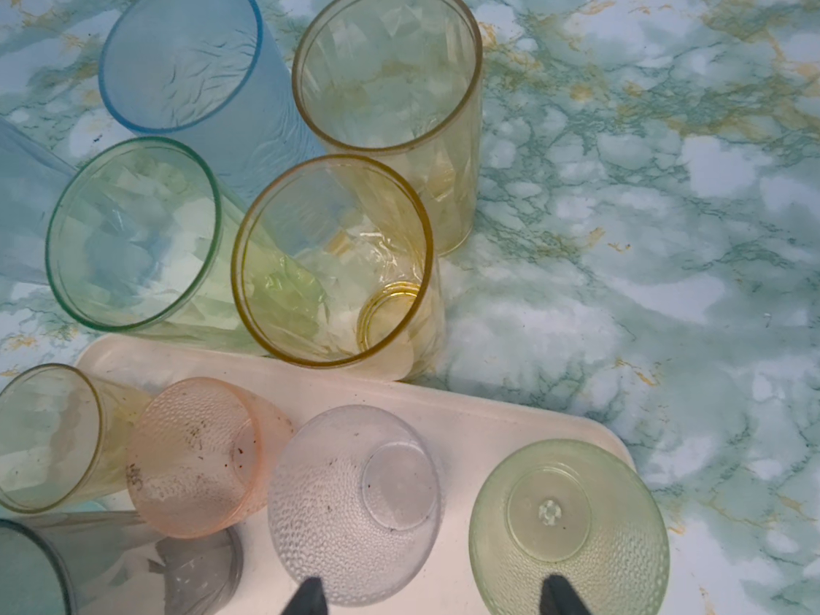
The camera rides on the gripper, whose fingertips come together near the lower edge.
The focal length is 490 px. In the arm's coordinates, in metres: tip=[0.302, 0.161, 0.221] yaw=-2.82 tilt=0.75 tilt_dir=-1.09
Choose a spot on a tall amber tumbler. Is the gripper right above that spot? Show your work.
Tall amber tumbler: pixel (385, 75)
Going straight down, the gripper lands at: (463, 531)
Error right in the picture ≈ -0.034 m
Error up in the picture ≈ 0.199 m
Picture right, in the arm's axes = (cos(yaw), sin(yaw)) = (cos(-2.82), sin(-2.82)) = (-0.949, -0.316)
Picture up, in the arm's axes = (-sin(yaw), cos(yaw)) = (0.316, -0.949)
Move = error right × picture right + error up × picture up = -0.034 × (-0.949, -0.316) + 0.199 × (0.316, -0.949) = (0.095, -0.178) m
Target = tip + move = (0.302, 0.161) + (0.095, -0.178) = (0.397, -0.017) m
Distance to move = √(0.095² + (-0.178)²) = 0.202 m
Lined up (within 0.02 m)? 0.202 ≥ 0.02, so no
